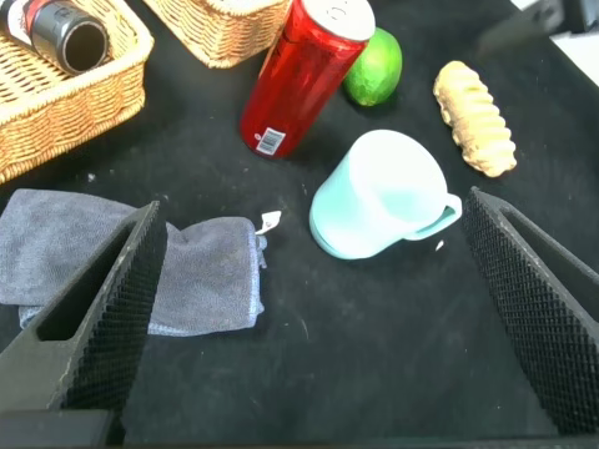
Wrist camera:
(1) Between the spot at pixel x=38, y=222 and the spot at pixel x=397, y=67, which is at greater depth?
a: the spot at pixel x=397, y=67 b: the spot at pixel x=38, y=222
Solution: a
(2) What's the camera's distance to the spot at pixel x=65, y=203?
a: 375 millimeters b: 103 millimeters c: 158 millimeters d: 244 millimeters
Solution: d
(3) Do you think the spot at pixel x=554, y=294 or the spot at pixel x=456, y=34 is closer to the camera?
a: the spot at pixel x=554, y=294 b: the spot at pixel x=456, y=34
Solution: a
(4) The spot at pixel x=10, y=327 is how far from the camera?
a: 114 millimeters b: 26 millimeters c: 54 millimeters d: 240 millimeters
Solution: d
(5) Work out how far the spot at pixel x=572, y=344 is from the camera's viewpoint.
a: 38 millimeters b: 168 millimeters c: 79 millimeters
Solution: c
